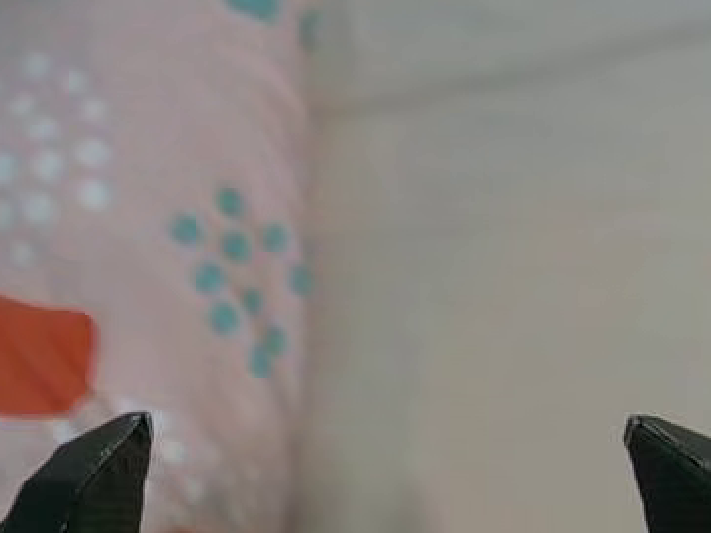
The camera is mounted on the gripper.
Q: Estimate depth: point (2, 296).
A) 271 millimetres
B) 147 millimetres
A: A
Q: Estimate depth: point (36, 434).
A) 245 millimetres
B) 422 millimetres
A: A
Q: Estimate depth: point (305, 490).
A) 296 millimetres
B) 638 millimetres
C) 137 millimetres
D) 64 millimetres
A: A
